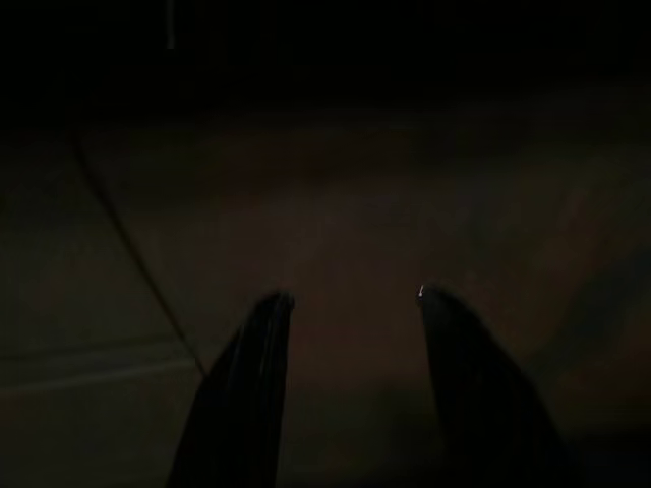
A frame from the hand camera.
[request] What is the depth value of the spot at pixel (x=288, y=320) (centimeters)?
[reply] 10.2 centimeters
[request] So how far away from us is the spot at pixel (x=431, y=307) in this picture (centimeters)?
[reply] 9.6 centimeters
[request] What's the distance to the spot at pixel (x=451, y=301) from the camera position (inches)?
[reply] 3.6 inches
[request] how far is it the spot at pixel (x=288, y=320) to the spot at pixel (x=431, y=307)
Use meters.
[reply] 0.035 meters
